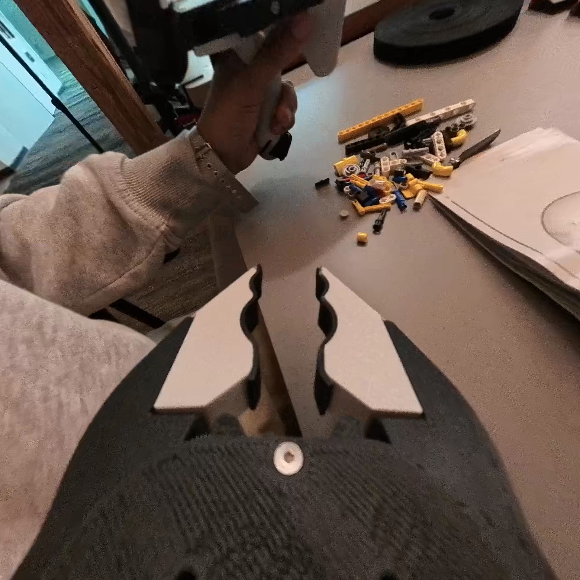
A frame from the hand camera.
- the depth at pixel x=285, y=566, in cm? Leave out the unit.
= 3.8
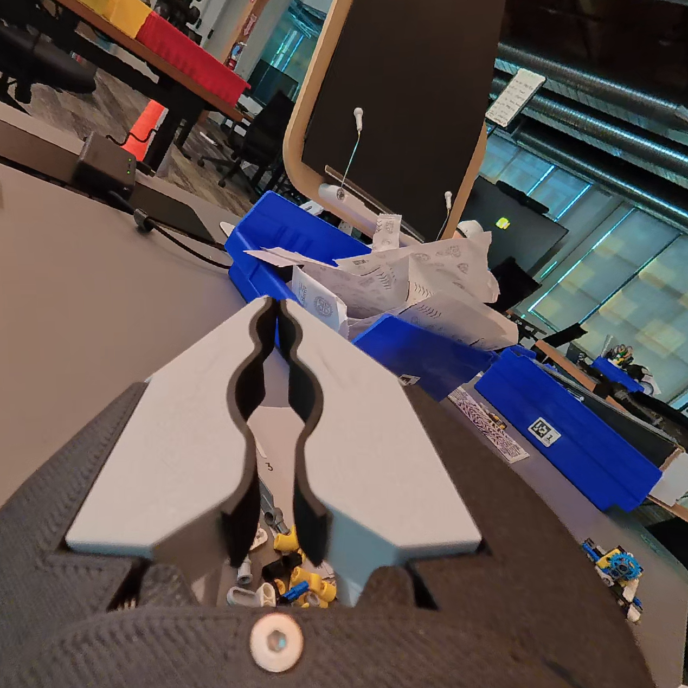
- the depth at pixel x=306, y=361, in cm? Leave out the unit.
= 10.3
